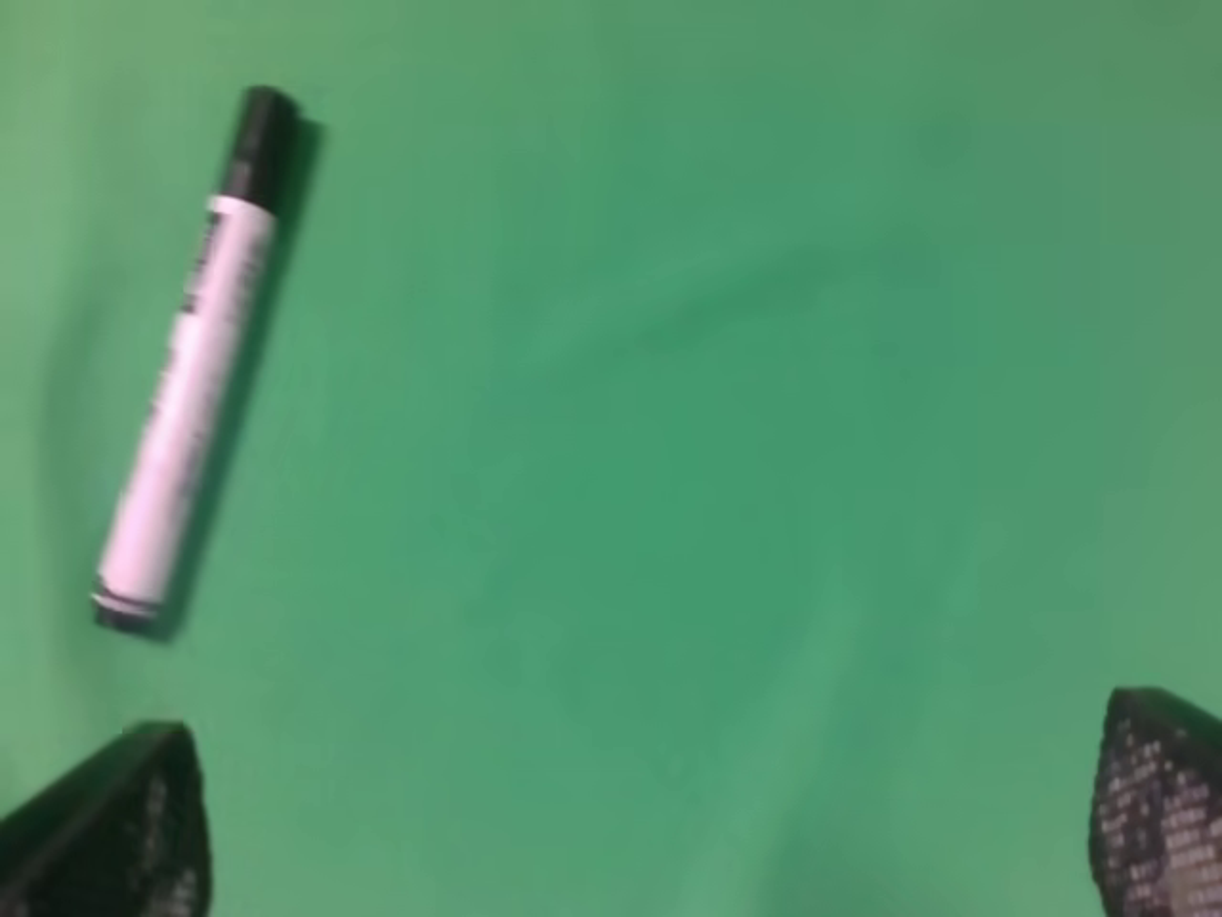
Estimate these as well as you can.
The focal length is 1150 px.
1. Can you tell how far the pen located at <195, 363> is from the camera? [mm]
299
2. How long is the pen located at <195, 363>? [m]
0.146
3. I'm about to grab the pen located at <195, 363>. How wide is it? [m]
0.020
